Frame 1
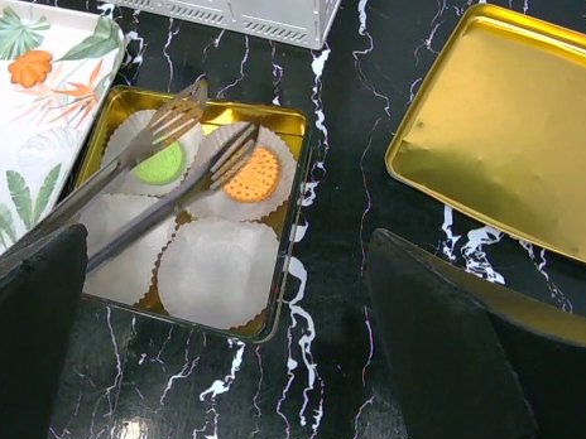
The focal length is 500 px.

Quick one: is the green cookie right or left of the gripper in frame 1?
left
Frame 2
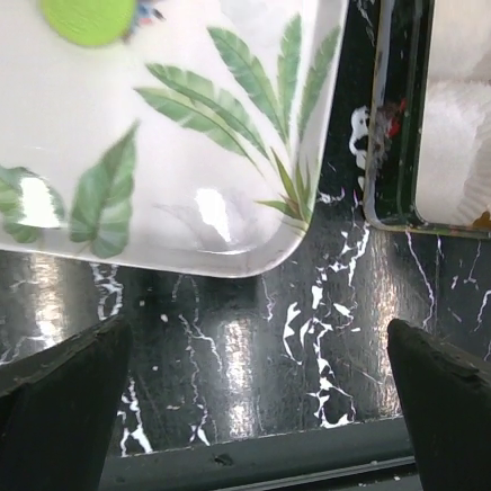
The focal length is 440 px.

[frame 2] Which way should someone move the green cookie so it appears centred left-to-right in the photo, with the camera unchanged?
right
